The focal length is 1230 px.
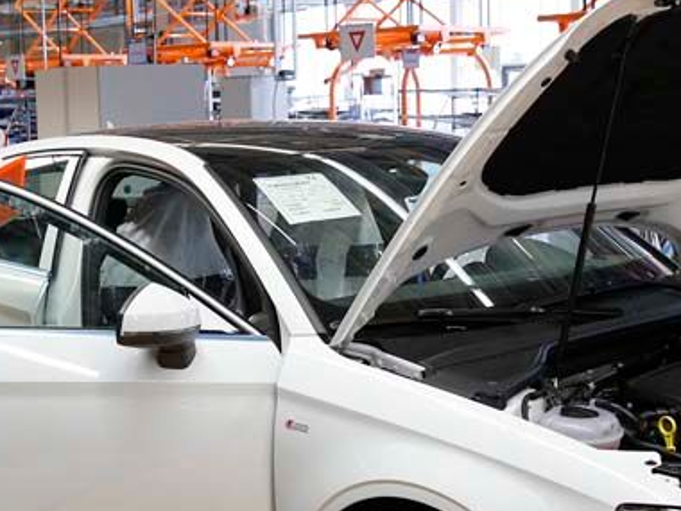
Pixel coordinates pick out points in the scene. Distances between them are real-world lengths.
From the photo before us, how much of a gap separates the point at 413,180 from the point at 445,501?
1.18 m

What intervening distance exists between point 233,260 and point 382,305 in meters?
0.38

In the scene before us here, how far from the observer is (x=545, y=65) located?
99.2 inches

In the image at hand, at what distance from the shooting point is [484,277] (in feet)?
10.3

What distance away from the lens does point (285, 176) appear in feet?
10.3

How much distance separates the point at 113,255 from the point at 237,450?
562mm

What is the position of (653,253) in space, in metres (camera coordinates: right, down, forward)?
(0.90, 0.00, 3.63)

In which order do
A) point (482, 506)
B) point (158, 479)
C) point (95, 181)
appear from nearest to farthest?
1. point (482, 506)
2. point (158, 479)
3. point (95, 181)

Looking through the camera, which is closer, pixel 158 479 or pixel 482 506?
pixel 482 506

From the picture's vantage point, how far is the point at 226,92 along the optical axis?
41.0ft

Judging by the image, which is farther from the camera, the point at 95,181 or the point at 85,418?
the point at 95,181

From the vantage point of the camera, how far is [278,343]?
272 cm

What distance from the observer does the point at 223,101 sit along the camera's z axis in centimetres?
1252

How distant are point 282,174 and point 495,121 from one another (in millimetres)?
754

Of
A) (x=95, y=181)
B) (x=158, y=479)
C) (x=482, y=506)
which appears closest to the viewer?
(x=482, y=506)

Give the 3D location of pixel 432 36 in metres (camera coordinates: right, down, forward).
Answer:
(0.95, -2.26, 12.87)

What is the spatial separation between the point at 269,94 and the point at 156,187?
9.43 meters

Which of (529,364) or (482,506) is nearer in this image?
(482,506)

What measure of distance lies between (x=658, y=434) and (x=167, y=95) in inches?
393

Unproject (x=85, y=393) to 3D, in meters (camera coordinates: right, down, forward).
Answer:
(-0.56, 0.30, 2.67)

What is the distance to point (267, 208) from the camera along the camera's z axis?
118 inches

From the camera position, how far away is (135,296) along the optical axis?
2.62 meters

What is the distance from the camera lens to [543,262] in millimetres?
3310
